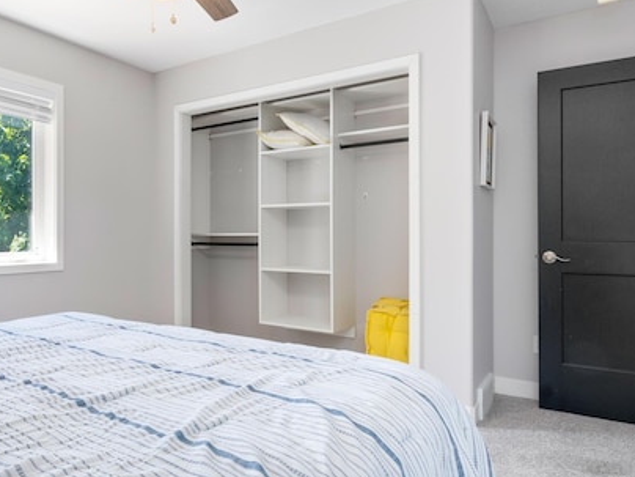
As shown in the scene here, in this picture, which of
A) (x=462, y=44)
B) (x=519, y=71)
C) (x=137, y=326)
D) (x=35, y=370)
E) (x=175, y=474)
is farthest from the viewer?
(x=519, y=71)

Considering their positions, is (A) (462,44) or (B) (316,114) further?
(B) (316,114)

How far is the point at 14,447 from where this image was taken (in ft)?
2.79

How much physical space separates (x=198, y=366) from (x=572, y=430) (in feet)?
7.73

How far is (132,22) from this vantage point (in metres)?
3.12

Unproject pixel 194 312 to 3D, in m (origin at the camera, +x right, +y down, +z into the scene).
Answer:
(-1.09, 0.65, 4.35)

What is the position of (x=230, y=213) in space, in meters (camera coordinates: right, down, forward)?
(-0.75, -0.21, 4.29)

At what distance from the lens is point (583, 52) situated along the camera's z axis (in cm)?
338

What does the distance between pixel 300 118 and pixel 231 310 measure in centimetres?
174

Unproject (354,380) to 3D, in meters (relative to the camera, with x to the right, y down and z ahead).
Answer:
(0.09, 0.37, 1.32)

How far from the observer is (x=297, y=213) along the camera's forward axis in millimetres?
3936

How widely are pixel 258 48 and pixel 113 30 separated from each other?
951 millimetres

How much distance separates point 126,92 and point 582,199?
3134 mm

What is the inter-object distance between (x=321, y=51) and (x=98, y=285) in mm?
2186

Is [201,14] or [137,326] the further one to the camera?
[201,14]

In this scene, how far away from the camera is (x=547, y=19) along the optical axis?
346 centimetres

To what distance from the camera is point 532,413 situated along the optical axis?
3.17 metres

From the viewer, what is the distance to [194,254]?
4.34 m

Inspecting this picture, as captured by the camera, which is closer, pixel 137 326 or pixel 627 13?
pixel 137 326

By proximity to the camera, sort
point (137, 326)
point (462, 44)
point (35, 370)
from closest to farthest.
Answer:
point (35, 370) → point (137, 326) → point (462, 44)

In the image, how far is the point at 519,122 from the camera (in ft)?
11.6

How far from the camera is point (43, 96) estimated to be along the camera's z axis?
10.2 feet

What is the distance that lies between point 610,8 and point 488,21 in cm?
67
